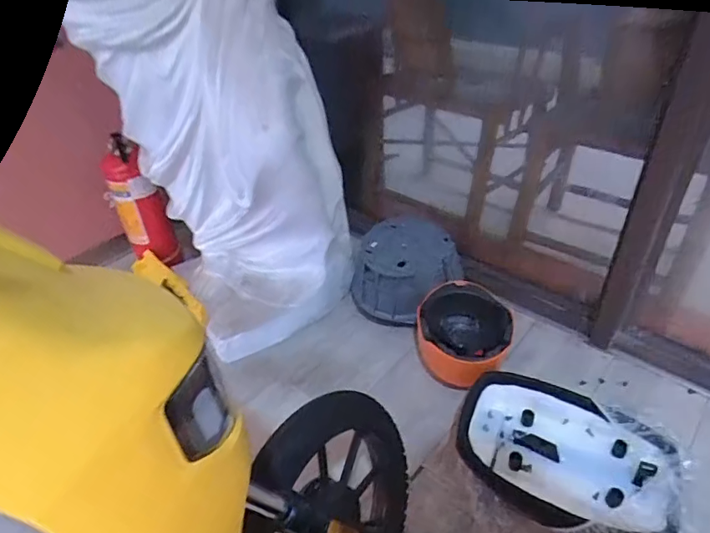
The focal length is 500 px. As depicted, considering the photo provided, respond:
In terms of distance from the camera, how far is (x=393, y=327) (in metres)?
1.342

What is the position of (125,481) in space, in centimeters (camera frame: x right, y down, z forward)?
(-15.0, 14.1, 32.7)

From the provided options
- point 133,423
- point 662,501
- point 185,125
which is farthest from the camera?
point 185,125

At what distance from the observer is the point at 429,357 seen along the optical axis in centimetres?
111.6

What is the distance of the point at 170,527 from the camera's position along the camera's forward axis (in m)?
0.363

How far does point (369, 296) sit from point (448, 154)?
2.268ft

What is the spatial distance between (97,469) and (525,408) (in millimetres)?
882

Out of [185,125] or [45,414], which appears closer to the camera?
[45,414]

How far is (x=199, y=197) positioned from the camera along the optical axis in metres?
1.169

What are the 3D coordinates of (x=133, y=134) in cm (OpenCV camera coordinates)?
(-47.2, -28.0, 106.4)

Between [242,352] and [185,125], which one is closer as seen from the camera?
[185,125]

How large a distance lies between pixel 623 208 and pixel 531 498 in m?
1.221

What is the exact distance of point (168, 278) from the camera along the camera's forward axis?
4.341 feet

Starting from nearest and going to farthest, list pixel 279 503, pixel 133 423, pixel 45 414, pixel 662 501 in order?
pixel 45 414 → pixel 133 423 → pixel 279 503 → pixel 662 501

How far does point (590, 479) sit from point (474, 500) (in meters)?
0.213

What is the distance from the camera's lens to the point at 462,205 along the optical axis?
1.976 meters

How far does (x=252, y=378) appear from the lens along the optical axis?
1233 millimetres

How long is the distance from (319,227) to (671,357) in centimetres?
90.6

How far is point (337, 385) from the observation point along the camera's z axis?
1199 millimetres

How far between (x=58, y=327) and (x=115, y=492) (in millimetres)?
114

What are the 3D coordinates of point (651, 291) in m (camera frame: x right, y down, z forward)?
(0.779, 0.067, 1.313)

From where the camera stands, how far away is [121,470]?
1.061 ft

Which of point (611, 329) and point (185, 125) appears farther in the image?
point (611, 329)
